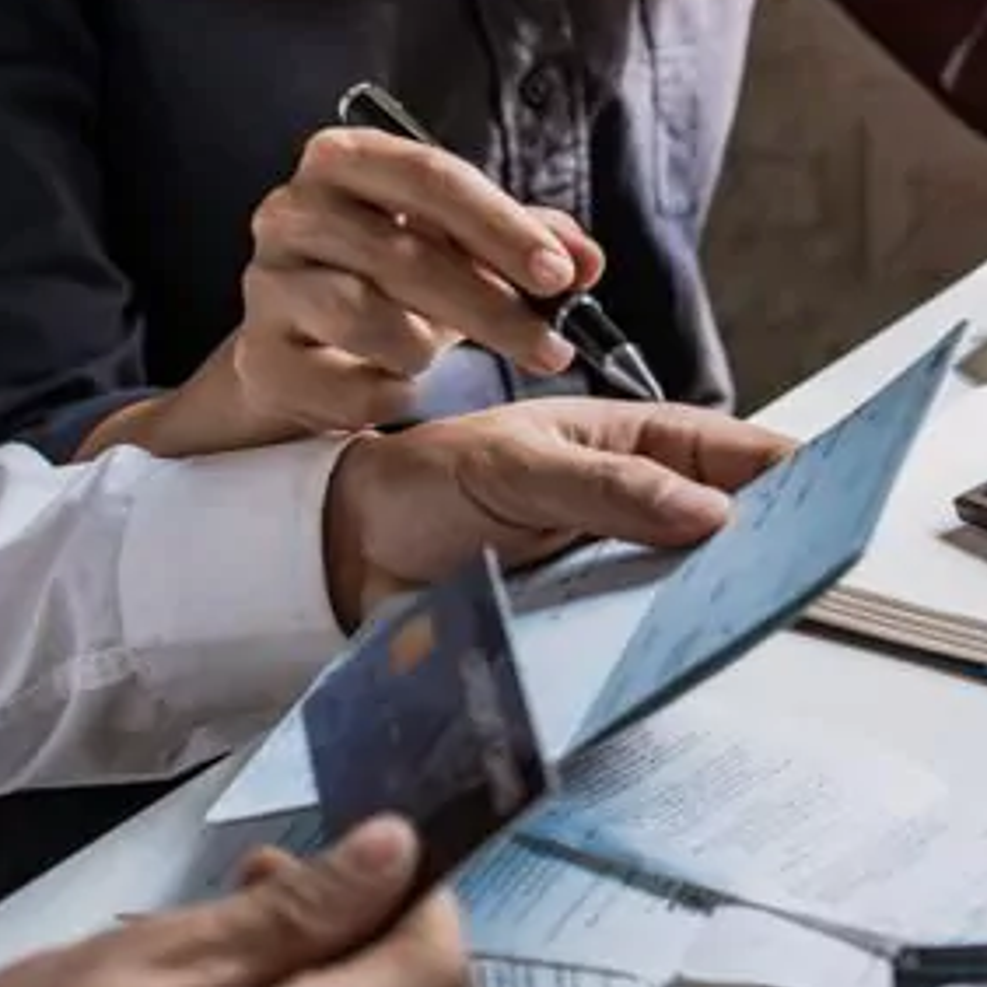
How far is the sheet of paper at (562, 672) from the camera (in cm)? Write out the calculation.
Opposite edges: (205, 819), (942, 392)
Real size ≈ 23.4 cm
Apparent size = √((942 − 205)² + (819 − 392)²) = 852 px
Focal length ≈ 3150 px
Depth = focal length × real size ÷ apparent size = 3150 × 23.4 ÷ 852 = 86.5 cm
